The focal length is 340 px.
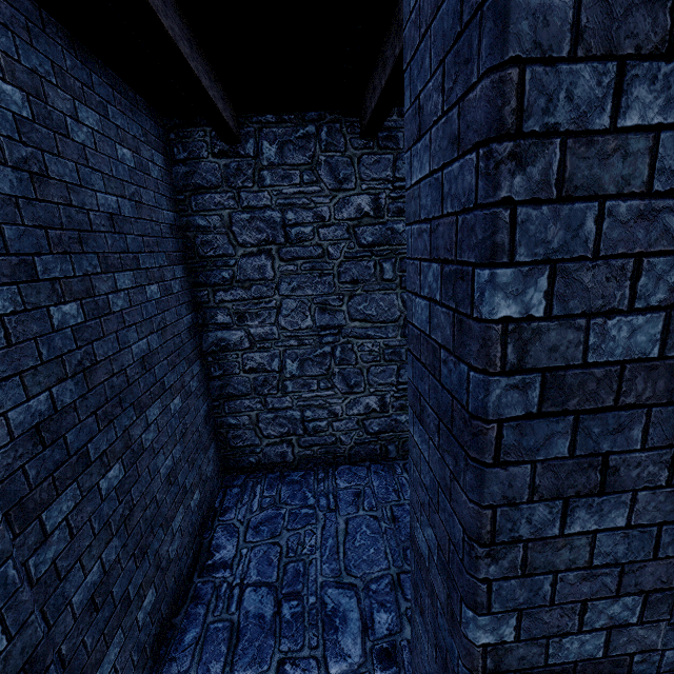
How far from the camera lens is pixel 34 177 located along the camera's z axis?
2436 millimetres

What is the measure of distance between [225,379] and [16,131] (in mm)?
4189

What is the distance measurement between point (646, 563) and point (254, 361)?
5220 millimetres

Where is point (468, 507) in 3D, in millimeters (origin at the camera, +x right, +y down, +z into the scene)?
(543, 704, 1396)

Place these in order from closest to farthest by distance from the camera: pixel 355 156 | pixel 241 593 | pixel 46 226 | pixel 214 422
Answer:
pixel 46 226, pixel 241 593, pixel 355 156, pixel 214 422

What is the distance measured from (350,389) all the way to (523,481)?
4.85 metres

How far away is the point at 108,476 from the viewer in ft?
9.81

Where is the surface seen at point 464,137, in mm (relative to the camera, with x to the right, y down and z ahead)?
(441, -688, 1162)

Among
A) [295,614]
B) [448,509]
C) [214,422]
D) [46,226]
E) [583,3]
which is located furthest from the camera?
[214,422]

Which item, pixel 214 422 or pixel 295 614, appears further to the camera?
pixel 214 422

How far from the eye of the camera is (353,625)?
372 centimetres

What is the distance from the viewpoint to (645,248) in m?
1.12

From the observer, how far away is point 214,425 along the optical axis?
5961 mm

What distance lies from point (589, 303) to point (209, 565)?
17.5 feet

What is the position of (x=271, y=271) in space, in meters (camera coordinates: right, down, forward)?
(-1.07, -1.07, 5.50)

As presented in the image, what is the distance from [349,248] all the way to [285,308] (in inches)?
56.7

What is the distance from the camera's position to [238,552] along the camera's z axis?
15.5 feet

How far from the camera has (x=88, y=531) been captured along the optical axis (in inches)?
106

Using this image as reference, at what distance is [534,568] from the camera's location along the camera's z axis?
4.69 feet

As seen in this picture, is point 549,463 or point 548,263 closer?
point 548,263

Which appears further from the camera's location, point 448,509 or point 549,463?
point 448,509

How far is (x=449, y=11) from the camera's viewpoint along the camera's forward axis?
3.94 feet

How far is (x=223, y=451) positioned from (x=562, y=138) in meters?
6.50
